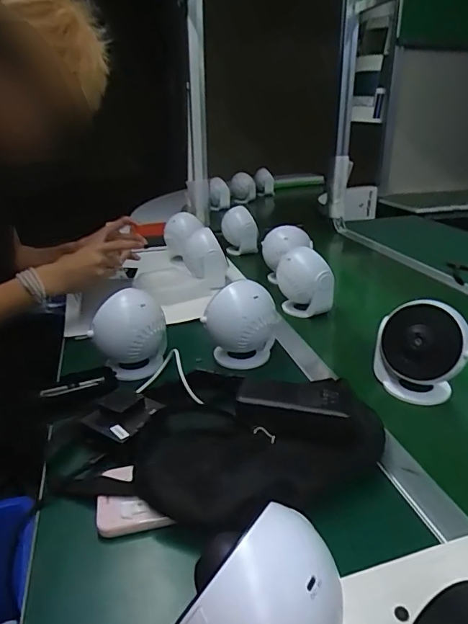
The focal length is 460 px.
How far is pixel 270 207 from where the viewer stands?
194.0 centimetres

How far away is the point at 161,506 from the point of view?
1.406 ft

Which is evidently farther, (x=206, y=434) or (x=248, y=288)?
(x=248, y=288)

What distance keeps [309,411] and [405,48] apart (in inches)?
69.99

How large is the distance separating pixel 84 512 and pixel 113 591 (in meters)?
0.081

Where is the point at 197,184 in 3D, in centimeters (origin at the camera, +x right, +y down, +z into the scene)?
(-10.2, -36.0, 128.0)

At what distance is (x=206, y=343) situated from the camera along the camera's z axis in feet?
2.714

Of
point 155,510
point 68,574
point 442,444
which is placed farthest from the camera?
point 442,444

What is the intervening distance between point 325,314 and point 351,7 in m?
0.830

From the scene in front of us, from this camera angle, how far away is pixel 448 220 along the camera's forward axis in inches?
67.84

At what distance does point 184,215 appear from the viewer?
43.26 inches

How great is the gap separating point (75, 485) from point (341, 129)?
1215 millimetres

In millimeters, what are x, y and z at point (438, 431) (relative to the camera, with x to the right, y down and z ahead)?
(255, 148, 567)

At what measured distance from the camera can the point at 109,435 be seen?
500 millimetres

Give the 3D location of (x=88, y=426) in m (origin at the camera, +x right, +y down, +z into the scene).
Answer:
(-0.165, 0.130, 0.514)

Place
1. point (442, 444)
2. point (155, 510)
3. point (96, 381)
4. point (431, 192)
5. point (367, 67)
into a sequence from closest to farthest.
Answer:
1. point (155, 510)
2. point (442, 444)
3. point (96, 381)
4. point (367, 67)
5. point (431, 192)

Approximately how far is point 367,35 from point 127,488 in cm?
191.9

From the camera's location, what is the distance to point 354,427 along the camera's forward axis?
18.94 inches

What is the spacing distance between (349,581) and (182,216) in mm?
879

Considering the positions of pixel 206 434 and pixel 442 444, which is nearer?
pixel 206 434

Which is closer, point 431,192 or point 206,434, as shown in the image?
point 206,434

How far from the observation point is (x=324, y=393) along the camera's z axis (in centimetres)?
51.5

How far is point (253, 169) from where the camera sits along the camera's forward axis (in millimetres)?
2055
